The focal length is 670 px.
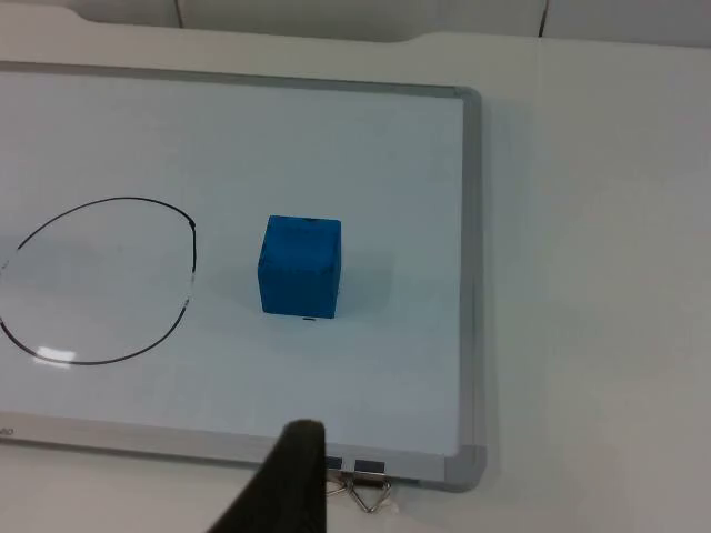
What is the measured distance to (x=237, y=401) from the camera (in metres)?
0.426

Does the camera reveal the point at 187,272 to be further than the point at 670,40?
No

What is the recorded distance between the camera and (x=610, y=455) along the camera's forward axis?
406mm

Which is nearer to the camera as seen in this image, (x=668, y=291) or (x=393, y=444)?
(x=393, y=444)

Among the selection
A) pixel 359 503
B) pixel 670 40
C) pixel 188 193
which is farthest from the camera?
pixel 670 40

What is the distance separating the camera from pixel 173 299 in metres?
0.478

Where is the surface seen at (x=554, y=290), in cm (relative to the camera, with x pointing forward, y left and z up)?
(48.8, -14.4, -0.3)

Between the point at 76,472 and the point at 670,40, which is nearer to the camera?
the point at 76,472

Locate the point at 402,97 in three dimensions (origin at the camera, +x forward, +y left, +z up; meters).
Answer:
(0.628, -0.045, 0.175)

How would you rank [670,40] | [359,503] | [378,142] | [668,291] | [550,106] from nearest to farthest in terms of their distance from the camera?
[359,503]
[668,291]
[378,142]
[550,106]
[670,40]

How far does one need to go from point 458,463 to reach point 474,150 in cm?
28.9

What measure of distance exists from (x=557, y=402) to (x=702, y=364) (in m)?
0.104

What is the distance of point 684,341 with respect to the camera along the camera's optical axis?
459mm

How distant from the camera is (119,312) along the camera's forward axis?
47.1 cm

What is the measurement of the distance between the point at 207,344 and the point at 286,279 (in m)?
0.073

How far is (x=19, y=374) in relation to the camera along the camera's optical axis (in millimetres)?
441

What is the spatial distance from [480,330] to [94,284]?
0.274m

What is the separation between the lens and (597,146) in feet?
1.943

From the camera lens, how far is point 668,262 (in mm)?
505

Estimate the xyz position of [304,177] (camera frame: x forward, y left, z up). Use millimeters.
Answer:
(559, 41, 90)

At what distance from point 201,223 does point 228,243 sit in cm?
3.2

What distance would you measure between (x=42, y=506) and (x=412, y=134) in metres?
0.400

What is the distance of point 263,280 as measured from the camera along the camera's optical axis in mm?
438
